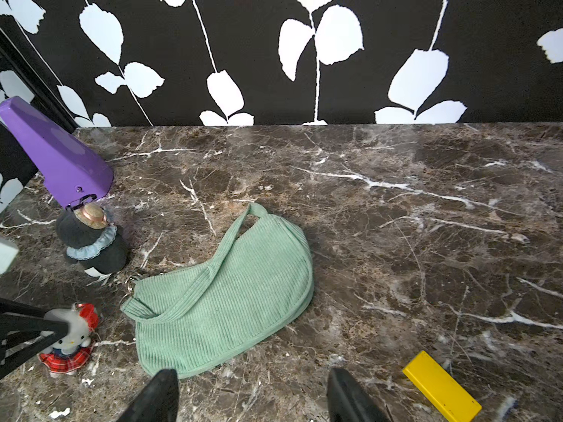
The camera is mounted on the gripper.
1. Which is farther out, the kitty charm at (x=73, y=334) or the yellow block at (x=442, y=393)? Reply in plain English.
The kitty charm is farther.
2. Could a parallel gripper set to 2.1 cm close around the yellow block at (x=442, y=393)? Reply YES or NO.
NO
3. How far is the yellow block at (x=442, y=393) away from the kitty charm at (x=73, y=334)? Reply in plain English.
About 42 cm, straight-line.
